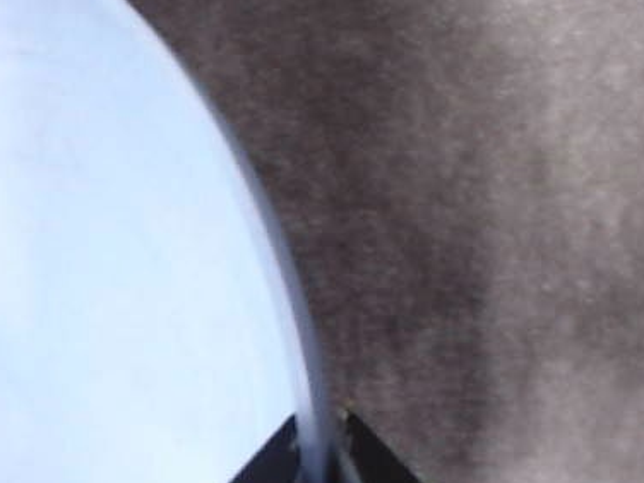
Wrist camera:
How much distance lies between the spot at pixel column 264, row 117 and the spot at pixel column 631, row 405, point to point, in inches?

about 4.4 inches

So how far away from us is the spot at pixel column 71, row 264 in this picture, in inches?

about 6.9 inches

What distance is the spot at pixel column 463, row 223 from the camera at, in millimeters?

about 169 millimeters

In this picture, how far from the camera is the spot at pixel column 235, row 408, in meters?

about 0.150 meters

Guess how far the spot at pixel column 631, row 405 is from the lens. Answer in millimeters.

about 147 millimeters

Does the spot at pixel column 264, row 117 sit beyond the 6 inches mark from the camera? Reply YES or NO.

YES

